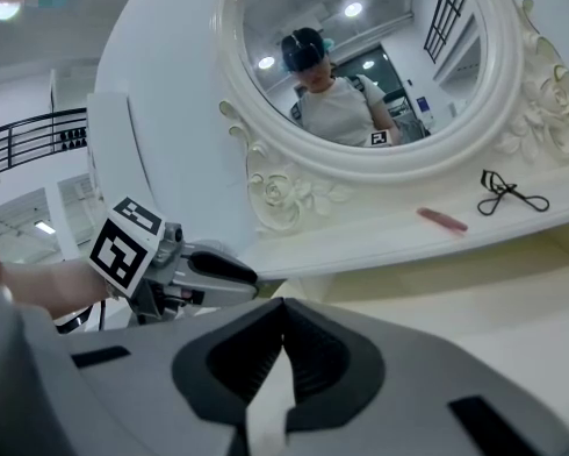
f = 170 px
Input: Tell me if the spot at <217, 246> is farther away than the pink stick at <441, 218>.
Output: yep
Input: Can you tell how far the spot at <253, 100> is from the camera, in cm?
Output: 27.5 centimeters
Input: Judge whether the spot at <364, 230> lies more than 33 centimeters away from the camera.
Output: nope
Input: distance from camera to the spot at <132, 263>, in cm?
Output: 13.3 centimeters
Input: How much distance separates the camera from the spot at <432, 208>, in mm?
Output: 200 millimeters
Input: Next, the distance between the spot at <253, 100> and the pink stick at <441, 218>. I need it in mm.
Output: 348 millimeters
